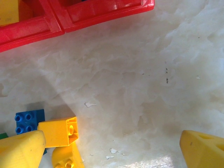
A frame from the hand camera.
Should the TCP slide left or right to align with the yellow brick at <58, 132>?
Left
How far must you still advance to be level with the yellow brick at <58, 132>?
Around 0.058 metres
